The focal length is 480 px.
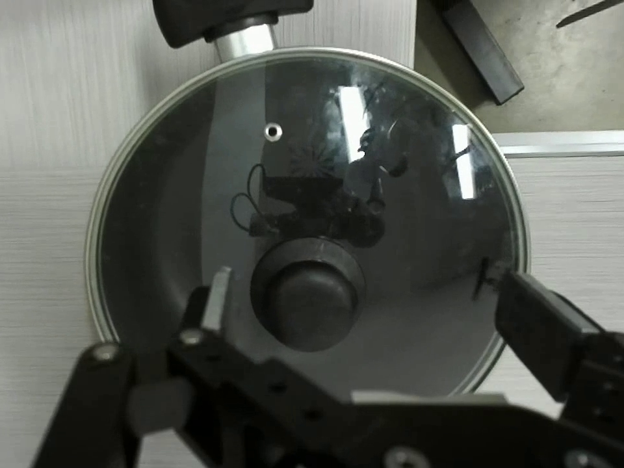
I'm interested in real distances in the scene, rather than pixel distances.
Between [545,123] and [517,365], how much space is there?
1.078 meters

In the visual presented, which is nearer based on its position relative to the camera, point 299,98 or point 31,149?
point 299,98

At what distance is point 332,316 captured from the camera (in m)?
0.212

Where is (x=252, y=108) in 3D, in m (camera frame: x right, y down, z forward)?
(-0.030, -0.062, 0.234)

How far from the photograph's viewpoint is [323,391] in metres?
0.091

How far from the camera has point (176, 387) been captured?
0.109 meters

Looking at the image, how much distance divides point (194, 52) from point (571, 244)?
332mm

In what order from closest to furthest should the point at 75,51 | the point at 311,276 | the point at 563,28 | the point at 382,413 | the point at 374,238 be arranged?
the point at 382,413
the point at 311,276
the point at 374,238
the point at 75,51
the point at 563,28

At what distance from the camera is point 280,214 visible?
9.39 inches

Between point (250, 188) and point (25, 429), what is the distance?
352 millimetres

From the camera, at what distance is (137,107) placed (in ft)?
1.171

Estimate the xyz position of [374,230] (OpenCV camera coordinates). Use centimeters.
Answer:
(3.0, -0.2, 23.9)

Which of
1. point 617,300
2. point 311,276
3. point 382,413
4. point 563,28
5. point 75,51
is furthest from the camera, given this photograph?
point 563,28

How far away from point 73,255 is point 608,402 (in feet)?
1.256

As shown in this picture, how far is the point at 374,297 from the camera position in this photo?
0.242 metres

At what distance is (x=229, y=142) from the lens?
236 millimetres

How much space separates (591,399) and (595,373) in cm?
1.0

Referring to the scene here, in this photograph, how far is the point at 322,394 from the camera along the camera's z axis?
0.090 meters

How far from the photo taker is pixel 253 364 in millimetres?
100

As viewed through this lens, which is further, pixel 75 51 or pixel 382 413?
pixel 75 51

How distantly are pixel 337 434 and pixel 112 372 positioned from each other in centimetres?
5.0

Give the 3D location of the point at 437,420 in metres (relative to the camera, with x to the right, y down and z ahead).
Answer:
(0.024, 0.036, 0.094)

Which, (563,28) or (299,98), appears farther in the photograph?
(563,28)
